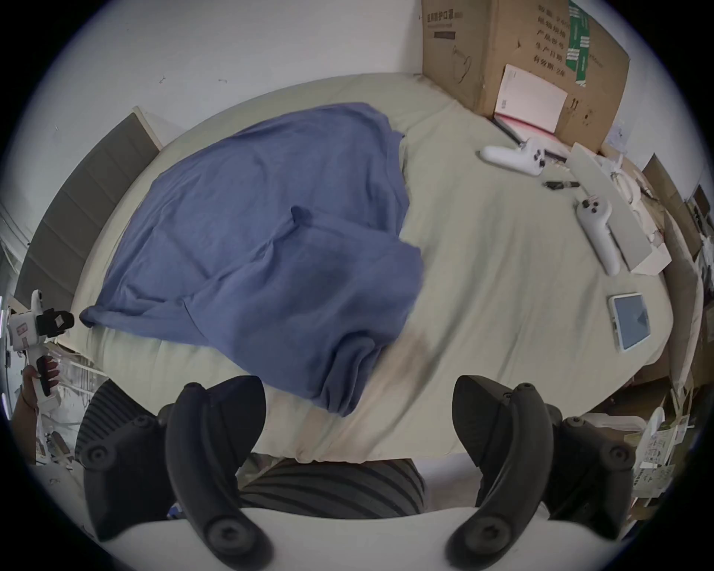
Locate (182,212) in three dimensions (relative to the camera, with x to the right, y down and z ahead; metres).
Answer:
(-0.310, -0.130, 0.275)

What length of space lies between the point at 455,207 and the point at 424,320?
0.465 feet

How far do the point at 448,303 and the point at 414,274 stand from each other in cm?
4.0

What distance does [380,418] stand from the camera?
147 millimetres

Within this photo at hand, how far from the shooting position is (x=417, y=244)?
0.204 metres

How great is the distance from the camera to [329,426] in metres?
0.147

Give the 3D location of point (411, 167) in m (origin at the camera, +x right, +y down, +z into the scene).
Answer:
(0.074, -0.162, 0.254)

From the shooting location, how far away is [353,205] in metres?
0.230

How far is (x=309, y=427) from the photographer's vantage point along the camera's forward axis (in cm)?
14.8

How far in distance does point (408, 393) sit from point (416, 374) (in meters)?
0.017

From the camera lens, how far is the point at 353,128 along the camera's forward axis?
0.311 meters

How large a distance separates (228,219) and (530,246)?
0.382m

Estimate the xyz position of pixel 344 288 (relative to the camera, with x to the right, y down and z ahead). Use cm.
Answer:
(-1.1, 0.3, 18.7)

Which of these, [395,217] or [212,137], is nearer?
[395,217]

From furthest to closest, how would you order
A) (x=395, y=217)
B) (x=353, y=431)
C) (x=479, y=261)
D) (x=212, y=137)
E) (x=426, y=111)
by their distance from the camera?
(x=212, y=137) → (x=426, y=111) → (x=395, y=217) → (x=479, y=261) → (x=353, y=431)

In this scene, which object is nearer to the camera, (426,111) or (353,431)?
(353,431)

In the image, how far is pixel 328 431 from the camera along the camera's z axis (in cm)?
14.5

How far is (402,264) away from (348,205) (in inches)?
3.79

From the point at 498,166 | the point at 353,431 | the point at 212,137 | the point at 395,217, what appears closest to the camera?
the point at 353,431

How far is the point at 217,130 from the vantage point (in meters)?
0.486

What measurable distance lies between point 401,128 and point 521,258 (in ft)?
0.983

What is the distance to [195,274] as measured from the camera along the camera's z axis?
8.38 inches

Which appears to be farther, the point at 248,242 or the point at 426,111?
the point at 426,111
